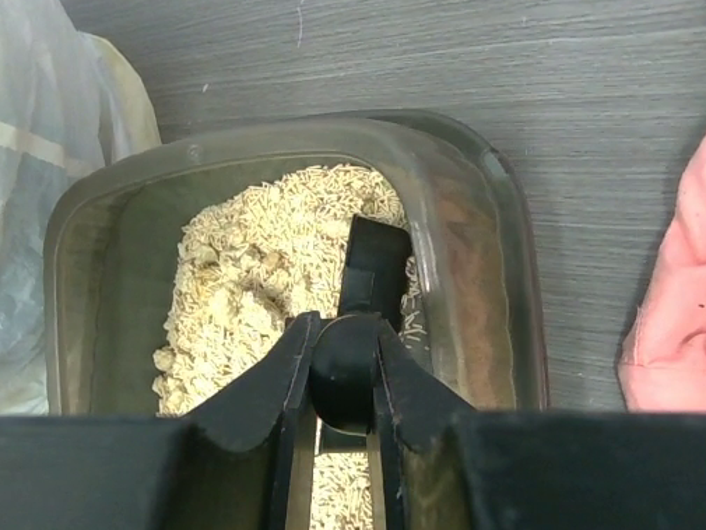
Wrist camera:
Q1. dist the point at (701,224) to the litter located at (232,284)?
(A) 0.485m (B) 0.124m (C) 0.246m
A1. C

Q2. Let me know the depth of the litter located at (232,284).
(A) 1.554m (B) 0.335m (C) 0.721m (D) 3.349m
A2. B

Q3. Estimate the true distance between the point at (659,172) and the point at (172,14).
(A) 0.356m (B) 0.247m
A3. A

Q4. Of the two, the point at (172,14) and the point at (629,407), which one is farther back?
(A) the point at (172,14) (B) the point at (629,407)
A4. A

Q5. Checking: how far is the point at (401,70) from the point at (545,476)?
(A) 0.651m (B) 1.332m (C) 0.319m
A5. C

